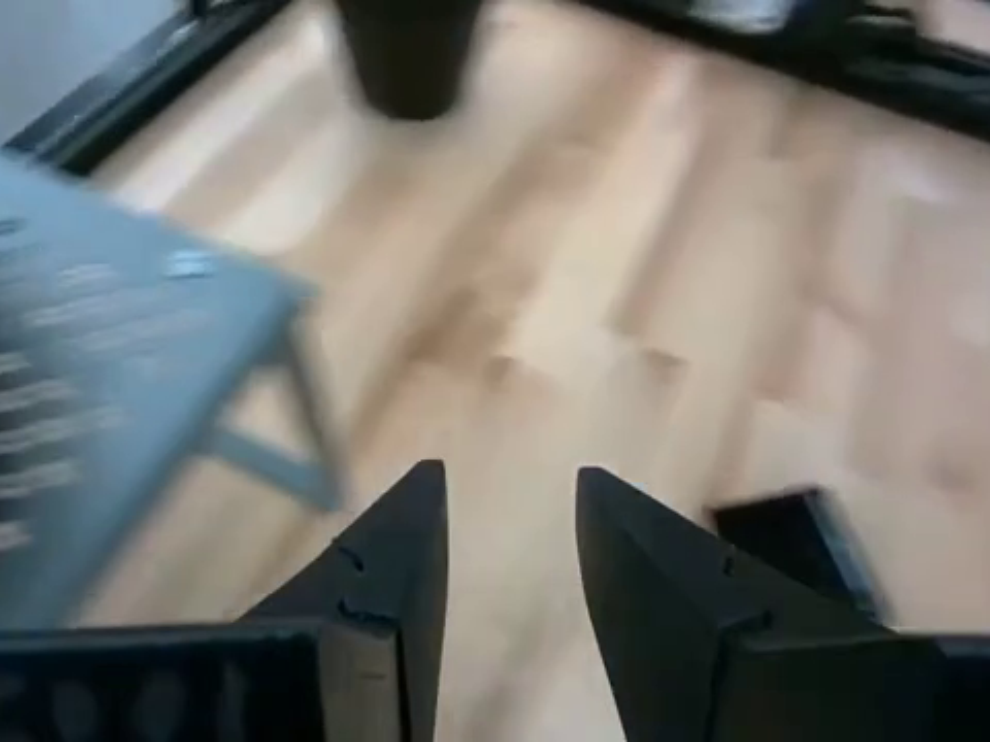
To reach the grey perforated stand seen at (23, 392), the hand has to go left.
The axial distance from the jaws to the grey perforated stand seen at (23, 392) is 4.8 cm.
